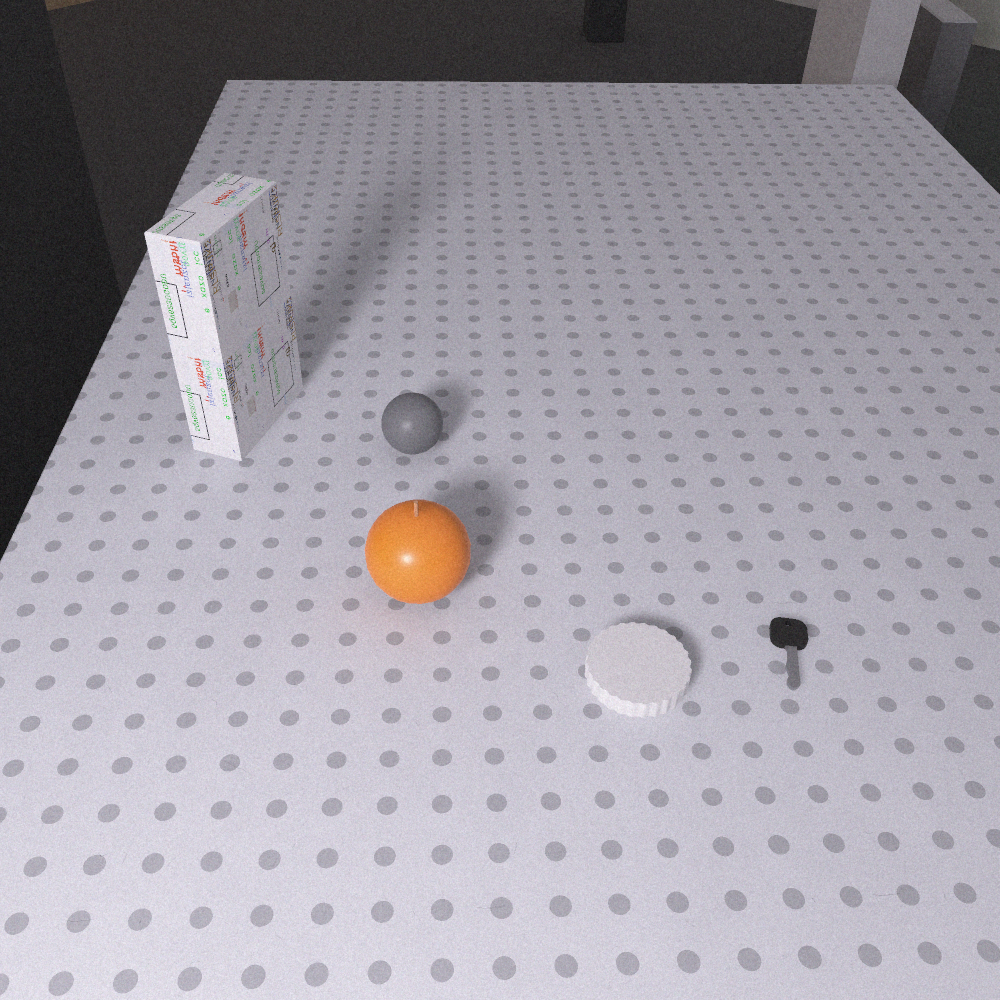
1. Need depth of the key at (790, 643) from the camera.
The depth is 57.0 centimeters.
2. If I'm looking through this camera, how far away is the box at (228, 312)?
It's about 62.7 centimeters away.
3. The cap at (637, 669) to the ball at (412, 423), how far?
Approximately 23.3 centimeters.
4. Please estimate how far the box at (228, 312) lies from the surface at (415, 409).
approx 13.5 centimeters
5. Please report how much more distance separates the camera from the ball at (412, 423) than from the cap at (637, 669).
Close to 12.6 centimeters.
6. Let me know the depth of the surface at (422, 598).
Somewhere near 56.9 centimeters.
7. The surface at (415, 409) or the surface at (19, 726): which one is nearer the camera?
Pretty sure it's the surface at (19, 726).
